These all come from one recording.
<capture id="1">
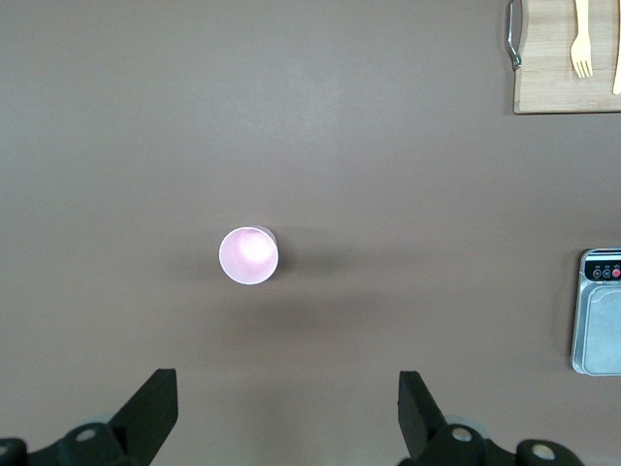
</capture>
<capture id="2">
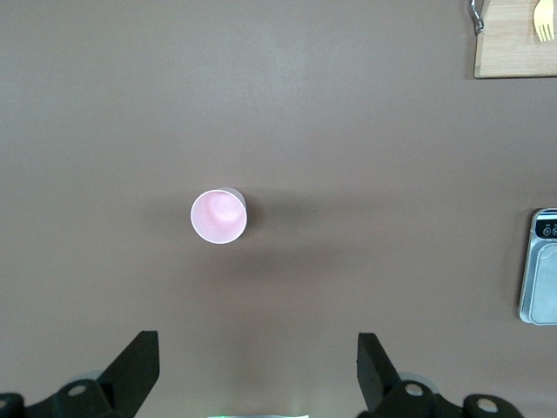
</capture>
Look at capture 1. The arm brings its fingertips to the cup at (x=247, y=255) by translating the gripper 9 centimetres to the left, 0 centimetres up and 39 centimetres forward.
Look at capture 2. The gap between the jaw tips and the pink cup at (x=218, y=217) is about 38 centimetres.
